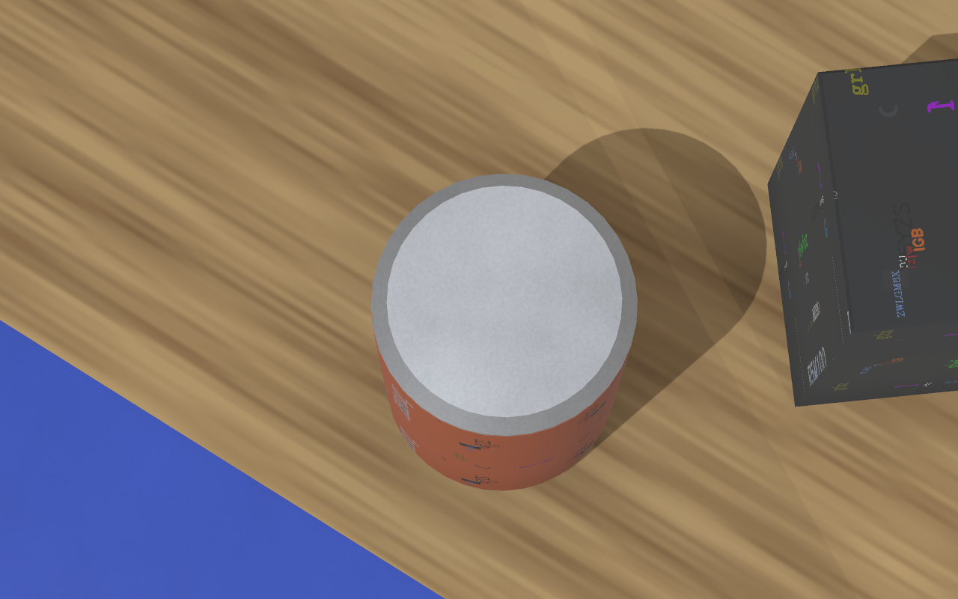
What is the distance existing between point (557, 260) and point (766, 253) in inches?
5.54

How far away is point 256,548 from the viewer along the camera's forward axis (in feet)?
2.584

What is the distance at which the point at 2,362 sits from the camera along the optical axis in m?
0.798

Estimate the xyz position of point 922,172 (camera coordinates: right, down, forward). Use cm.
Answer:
(11.0, -3.1, 68.0)

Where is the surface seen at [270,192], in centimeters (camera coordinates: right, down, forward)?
(-6.1, -3.2, 80.7)

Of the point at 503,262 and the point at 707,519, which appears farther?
the point at 707,519

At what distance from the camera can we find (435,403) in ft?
2.209

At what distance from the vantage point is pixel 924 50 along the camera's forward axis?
815mm

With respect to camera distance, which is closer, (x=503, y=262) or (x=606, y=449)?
(x=503, y=262)

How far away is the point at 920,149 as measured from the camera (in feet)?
2.236

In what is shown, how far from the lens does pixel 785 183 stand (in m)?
0.767

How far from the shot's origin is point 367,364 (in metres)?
0.797

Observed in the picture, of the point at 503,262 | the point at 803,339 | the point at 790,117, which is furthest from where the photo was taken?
the point at 790,117

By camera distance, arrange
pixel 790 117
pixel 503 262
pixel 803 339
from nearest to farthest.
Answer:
pixel 503 262 < pixel 803 339 < pixel 790 117

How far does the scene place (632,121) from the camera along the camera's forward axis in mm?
811

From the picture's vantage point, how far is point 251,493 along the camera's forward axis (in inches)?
31.13

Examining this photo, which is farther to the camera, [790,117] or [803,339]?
[790,117]

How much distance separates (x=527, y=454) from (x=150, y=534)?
0.134 meters

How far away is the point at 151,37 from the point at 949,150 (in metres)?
0.255

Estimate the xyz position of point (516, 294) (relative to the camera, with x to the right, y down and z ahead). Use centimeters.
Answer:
(0.9, -0.1, 67.7)

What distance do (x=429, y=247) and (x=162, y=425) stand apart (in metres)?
0.148

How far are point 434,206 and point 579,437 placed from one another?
0.085 m
